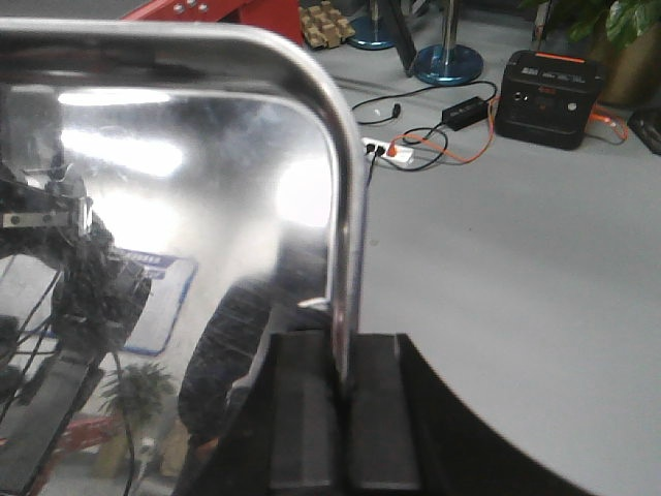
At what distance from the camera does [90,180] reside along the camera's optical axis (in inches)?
7.84

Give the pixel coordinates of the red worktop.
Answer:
(208, 9)

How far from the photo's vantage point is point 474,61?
2.131 meters

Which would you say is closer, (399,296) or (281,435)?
(281,435)

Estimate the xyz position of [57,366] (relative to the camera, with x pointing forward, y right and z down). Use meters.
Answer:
(0.201, -0.106, 0.052)

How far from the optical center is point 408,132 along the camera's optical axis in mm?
1897

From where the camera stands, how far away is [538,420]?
1.160m

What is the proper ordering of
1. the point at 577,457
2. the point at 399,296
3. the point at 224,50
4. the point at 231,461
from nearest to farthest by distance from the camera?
the point at 231,461 → the point at 224,50 → the point at 577,457 → the point at 399,296

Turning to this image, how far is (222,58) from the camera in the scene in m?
0.169

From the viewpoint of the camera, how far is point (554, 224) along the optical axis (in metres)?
1.538

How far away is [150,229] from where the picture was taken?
0.632ft

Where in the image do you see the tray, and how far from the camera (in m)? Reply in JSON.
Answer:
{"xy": [187, 207], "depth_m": 0.192}

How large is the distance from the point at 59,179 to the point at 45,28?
58 mm

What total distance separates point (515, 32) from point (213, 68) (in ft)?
8.113

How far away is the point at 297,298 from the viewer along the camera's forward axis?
0.172 m

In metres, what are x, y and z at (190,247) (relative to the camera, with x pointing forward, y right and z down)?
(0.189, -0.051, 0.006)

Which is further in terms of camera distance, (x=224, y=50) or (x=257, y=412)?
(x=224, y=50)

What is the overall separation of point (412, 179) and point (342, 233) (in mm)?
1614

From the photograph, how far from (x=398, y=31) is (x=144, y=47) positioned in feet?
6.339
